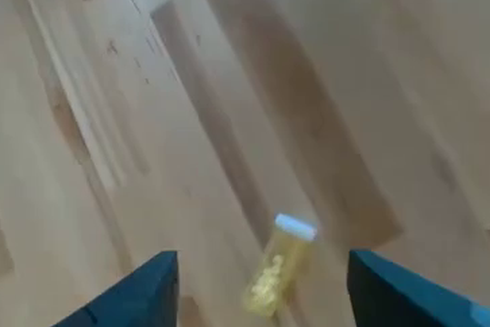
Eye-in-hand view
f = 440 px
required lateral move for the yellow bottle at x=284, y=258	right
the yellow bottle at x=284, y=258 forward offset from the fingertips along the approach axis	6 in
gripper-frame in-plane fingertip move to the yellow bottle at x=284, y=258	right: 1 in and down: 4 in
